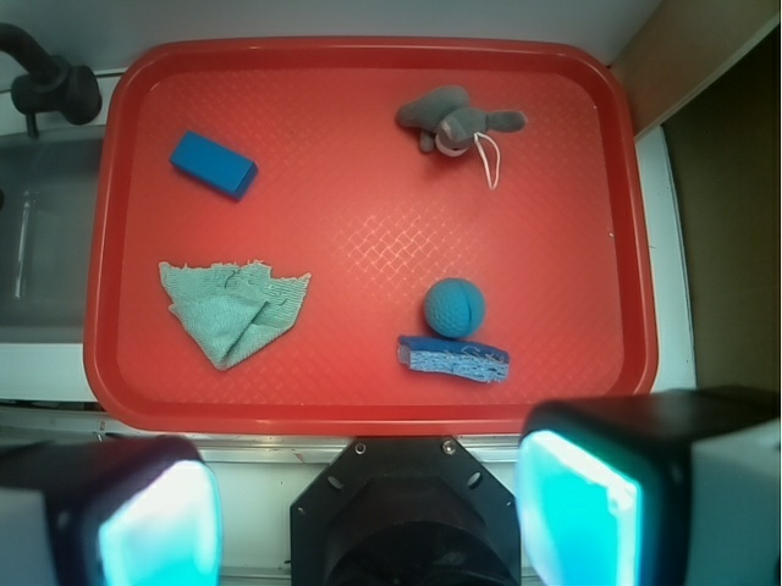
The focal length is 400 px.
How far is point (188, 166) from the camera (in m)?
0.291
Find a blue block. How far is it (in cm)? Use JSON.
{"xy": [214, 164], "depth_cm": 29.0}
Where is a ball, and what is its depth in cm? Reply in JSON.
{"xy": [456, 308], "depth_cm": 25.9}
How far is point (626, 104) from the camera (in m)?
0.303
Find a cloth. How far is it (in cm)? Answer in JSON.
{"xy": [232, 310], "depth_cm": 27.3}
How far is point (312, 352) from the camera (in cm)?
28.7
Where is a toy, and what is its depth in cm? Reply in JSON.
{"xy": [456, 121], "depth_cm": 26.4}
